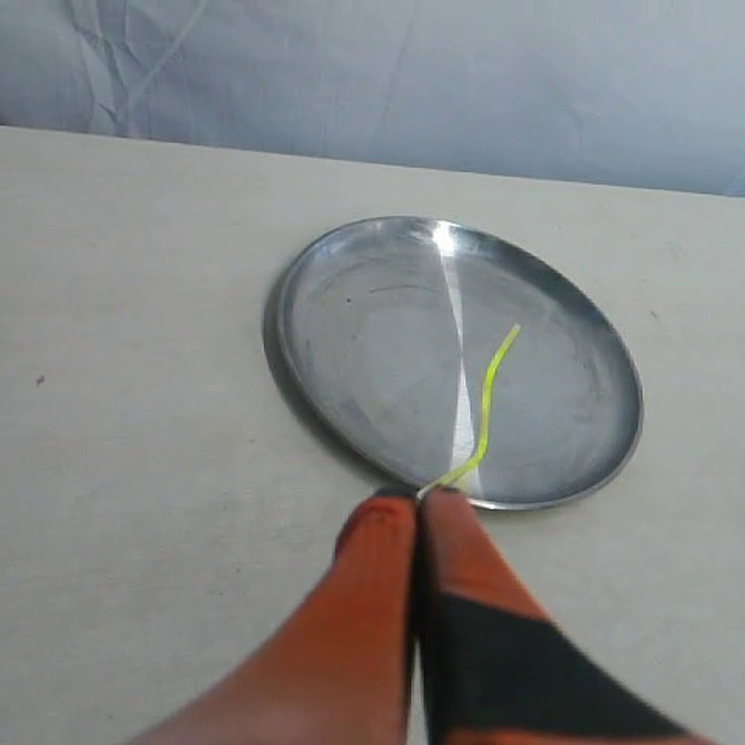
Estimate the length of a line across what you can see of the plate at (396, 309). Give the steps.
Physical size ≈ 25.2 cm
Edge pixels: (292, 264), (625, 463)
Size in the image = sqrt((625 - 292)^2 + (463 - 264)^2) = 388 px
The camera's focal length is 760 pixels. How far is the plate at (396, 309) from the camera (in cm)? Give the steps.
Depth = focal length * physical size / size in the image = 760 * 25.2 / 388 = 49.4 cm
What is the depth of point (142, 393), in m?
0.421
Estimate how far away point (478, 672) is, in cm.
7.0
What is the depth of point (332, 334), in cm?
49.5
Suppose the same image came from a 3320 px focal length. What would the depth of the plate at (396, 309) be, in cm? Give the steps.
Depth = focal length * physical size / size in the image = 3320 * 25.2 / 388 = 215.6 cm
